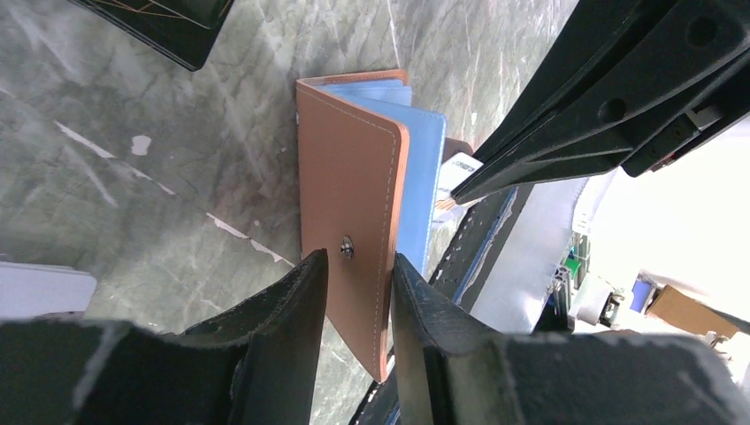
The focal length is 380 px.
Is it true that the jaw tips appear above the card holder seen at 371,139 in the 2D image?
no

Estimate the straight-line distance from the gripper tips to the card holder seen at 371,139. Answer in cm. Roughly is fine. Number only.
5

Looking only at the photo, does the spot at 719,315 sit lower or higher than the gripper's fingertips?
lower

